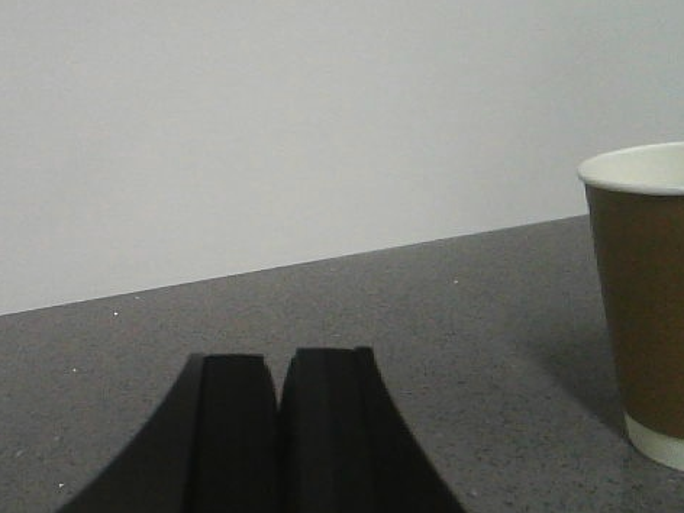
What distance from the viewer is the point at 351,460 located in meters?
0.086

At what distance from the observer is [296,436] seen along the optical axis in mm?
90

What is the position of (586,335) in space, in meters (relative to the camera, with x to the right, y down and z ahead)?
(0.155, 0.050, 0.478)

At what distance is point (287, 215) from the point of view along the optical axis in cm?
68.1

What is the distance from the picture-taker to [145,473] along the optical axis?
0.263 ft

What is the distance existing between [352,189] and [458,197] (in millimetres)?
104

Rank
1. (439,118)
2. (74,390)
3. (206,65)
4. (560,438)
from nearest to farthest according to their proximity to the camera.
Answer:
(560,438)
(74,390)
(206,65)
(439,118)

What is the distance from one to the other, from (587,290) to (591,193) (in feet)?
0.784

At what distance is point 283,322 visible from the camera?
556 mm

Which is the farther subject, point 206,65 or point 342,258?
point 342,258

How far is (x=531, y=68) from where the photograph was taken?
0.681 meters

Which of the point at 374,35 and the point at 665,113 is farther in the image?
the point at 665,113

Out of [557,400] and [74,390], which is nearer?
[557,400]

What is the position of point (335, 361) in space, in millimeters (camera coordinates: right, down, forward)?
(-1, 15, 107)

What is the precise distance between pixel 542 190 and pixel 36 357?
0.485 m

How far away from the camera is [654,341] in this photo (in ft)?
1.076

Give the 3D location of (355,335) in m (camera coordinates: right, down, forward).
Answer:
(0.010, 0.057, 0.519)

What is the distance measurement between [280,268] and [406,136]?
0.174 metres

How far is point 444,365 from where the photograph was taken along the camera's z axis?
458 mm

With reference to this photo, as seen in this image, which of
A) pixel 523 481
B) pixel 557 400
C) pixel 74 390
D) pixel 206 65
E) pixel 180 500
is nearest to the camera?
pixel 180 500

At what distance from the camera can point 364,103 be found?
0.664 m

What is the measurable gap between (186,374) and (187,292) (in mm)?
559

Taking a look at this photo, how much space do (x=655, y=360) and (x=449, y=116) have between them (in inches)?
15.48
